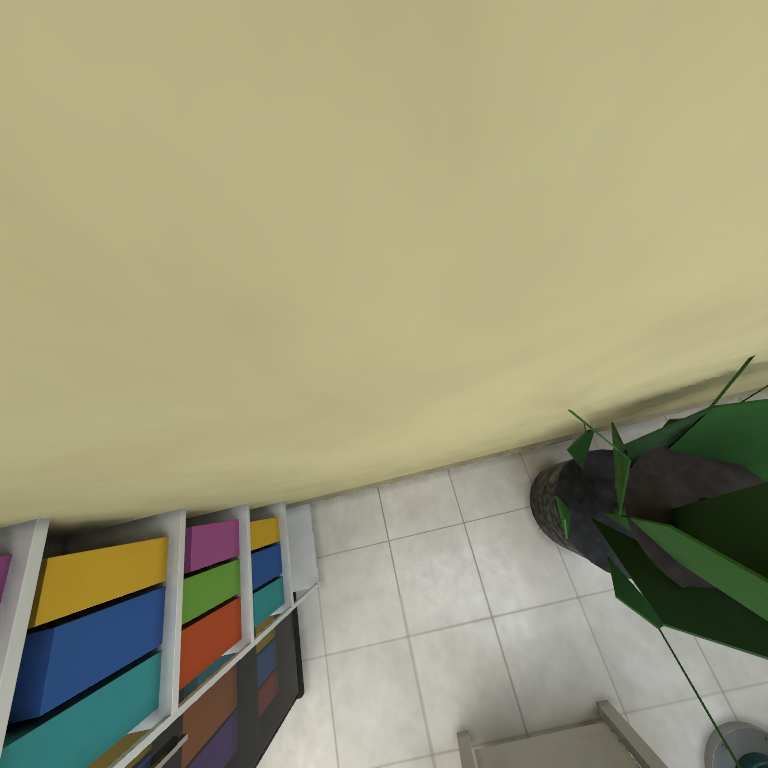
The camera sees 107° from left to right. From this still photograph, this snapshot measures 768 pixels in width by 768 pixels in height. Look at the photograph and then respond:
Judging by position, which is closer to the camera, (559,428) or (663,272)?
(663,272)

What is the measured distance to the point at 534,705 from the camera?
161.6 cm

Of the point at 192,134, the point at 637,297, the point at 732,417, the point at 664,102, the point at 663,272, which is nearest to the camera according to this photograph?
the point at 192,134

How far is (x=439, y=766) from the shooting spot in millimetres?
1574

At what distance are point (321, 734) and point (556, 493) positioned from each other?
2004 millimetres

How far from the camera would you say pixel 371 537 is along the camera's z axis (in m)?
2.024

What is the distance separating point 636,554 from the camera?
3.776ft

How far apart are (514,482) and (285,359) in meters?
2.200

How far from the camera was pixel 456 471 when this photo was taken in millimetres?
2114

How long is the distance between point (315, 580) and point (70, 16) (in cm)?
237.7

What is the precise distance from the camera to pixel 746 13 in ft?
0.336

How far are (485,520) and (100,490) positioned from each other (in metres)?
2.063

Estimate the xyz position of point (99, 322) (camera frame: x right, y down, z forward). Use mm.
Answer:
(-167, -36, 165)

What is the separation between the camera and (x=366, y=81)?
9.6 centimetres

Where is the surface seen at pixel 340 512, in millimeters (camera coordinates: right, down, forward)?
(-327, 967, 2108)

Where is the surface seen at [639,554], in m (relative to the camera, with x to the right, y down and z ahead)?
(1.044, 0.697, 1.146)

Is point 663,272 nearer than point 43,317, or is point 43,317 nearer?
point 43,317

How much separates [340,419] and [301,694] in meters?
2.288

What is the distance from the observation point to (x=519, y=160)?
0.133m

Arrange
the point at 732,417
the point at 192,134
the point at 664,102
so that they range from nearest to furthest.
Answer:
1. the point at 192,134
2. the point at 664,102
3. the point at 732,417

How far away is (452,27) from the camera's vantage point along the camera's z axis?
89 millimetres

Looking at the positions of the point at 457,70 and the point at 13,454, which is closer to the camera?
the point at 457,70

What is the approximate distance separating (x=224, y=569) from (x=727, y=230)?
5.251ft
